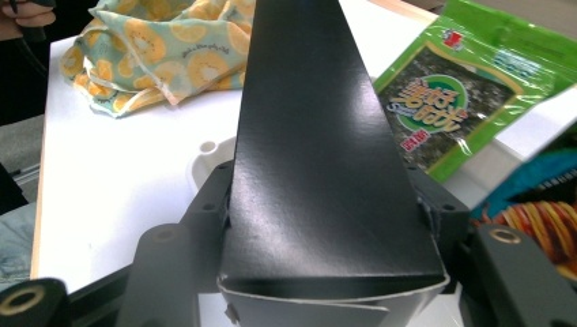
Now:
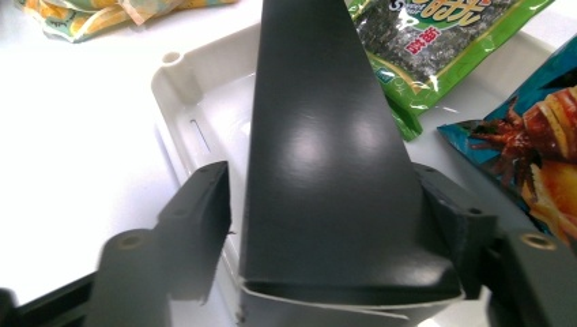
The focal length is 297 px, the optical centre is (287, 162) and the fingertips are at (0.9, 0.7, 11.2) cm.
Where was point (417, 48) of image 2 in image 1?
[410, 146]
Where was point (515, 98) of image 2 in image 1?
[487, 203]
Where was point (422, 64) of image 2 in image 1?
[415, 160]
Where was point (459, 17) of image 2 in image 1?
[444, 123]
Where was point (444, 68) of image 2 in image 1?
[433, 166]
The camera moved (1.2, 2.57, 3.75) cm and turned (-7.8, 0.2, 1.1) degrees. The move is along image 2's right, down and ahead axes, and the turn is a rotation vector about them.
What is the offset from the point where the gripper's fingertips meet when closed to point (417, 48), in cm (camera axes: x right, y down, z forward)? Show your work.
In image 1: (410, 146)
Lens distortion: small
Corrected for the turn = (410, 146) rotated by (7.8, -0.2, -1.1) degrees = (410, 103)
Shift in y = 103 - 48 = 55 px
Pixels from centre = 103 - 162 = -59 px
Depth = (focal length * move down - pixels from centre * move ahead) / shift = (297 * 2.57 - (-59) * 3.75) / 55 = (763.29 - (-221.25)) / 55 = 984.54 / 55 = 17.9 cm
Right of the camera = (x - centre x) * depth / focal length = (417 - 287) * 17.9 / 297 = 7.8 cm
Down from the camera = (y - centre y) * depth / focal length = (48 - 162) * 17.9 / 297 = -6.9 cm
From the fingertips = (right, down, depth) - fingertips = (7.8, -6.9, 17.9) - (0.9, 0.7, 11.2) = (6.9, -7.6, 6.7) cm
Between the fingers? no
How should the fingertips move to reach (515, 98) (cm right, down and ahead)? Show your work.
In image 1: (487, 203)
Lens distortion: small
Corrected for the turn = (487, 203) rotated by (7.8, -0.2, -1.1) degrees = (484, 158)
Shift in y = 158 - 98 = 60 px
Pixels from centre = 158 - 162 = -4 px
Depth = (focal length * move down - pixels from centre * move ahead) / shift = (297 * 2.57 - (-4) * 3.75) / 60 = (763.29 - (-15)) / 60 = 778.29 / 60 = 13.0 cm
Right of the camera = (x - centre x) * depth / focal length = (515 - 287) * 13.0 / 297 = 10.0 cm
Down from the camera = (y - centre y) * depth / focal length = (98 - 162) * 13.0 / 297 = -2.8 cm
From the fingertips = (right, down, depth) - fingertips = (10.0, -2.8, 13.0) - (0.9, 0.7, 11.2) = (9.1, -3.5, 1.8) cm
Between the fingers? no
